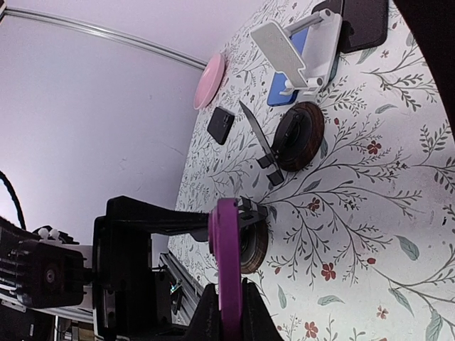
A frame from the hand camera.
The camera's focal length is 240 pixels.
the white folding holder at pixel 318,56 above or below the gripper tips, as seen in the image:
above
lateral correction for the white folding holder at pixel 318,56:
right
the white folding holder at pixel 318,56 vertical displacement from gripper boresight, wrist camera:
10.2 cm up
